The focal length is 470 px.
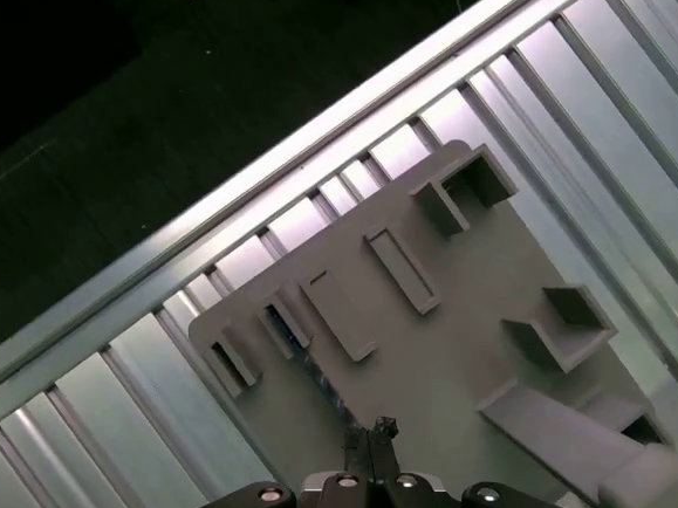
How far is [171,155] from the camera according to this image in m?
1.063

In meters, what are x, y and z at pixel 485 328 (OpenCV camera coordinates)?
(0.089, 0.045, 0.281)

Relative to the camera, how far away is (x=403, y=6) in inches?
43.97

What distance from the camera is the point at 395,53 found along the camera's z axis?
1107 mm

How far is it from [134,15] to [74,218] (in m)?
0.496

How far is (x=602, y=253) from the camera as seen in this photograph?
0.295 metres

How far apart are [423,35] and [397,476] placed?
1.170 m

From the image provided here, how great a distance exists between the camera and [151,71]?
107.3cm

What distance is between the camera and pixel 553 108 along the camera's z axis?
0.299m

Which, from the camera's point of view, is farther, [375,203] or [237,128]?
[237,128]

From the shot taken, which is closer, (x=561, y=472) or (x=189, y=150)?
(x=561, y=472)

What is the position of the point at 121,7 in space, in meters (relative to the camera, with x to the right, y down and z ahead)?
(-0.513, -0.581, 1.080)

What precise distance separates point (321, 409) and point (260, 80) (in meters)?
0.966

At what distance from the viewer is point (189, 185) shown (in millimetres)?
1061

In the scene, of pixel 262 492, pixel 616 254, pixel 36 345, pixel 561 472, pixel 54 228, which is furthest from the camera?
pixel 54 228

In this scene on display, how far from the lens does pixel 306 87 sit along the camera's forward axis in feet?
3.570

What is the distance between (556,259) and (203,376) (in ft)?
0.756

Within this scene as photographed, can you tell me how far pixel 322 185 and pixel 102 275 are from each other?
0.144 meters

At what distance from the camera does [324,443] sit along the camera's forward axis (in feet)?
0.899

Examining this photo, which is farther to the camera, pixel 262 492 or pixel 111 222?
pixel 111 222

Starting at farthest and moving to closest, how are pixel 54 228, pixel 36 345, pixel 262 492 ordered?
pixel 54 228, pixel 36 345, pixel 262 492

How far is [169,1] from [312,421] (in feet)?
3.738

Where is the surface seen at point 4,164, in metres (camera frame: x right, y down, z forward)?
(-0.763, -0.204, 1.043)
